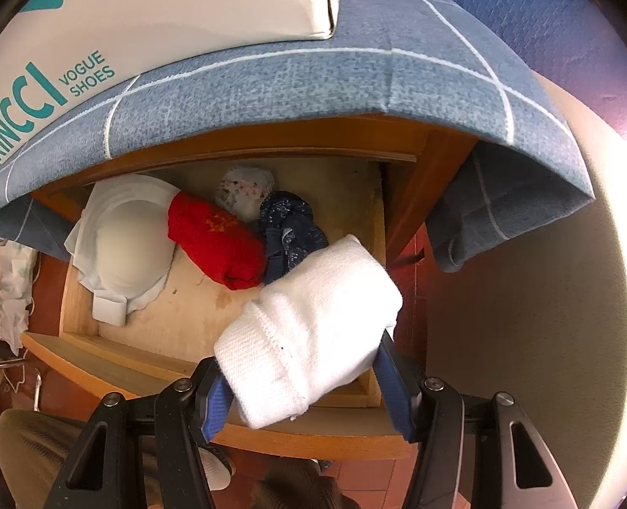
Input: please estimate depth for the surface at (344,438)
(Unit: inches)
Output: roughly 4.1 in
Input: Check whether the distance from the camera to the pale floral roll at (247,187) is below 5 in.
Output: no
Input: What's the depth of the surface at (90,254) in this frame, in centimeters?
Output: roughly 22.2 cm
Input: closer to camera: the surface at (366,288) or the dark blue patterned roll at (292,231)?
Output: the surface at (366,288)
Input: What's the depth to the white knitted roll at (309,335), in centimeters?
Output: roughly 9.2 cm
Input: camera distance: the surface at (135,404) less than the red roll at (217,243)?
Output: yes
